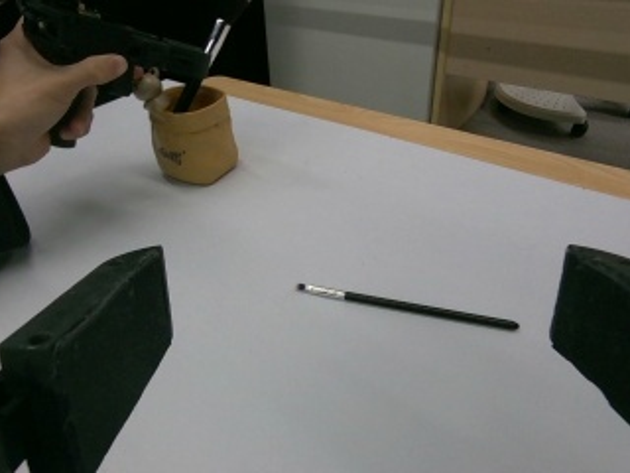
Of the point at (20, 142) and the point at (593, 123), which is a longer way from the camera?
The point at (593, 123)
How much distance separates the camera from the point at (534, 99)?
5.7 ft
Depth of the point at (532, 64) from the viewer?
4.2 ft
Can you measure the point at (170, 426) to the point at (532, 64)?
4.7 ft
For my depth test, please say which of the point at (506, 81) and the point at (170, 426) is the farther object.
The point at (506, 81)
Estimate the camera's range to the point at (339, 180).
1.4 ft
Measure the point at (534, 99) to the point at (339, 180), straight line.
5.4 ft
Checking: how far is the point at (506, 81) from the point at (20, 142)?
4.6 ft
